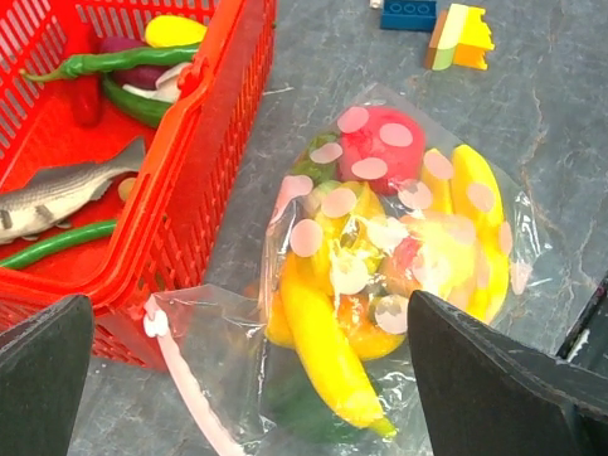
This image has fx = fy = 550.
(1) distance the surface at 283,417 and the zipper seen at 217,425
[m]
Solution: 0.088
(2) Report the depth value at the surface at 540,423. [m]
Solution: 0.083
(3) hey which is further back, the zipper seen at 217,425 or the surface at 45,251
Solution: surface at 45,251
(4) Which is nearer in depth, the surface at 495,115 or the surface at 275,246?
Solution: surface at 275,246
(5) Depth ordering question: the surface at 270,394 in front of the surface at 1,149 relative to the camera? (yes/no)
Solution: Yes
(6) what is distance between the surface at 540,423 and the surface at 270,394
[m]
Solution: 0.377
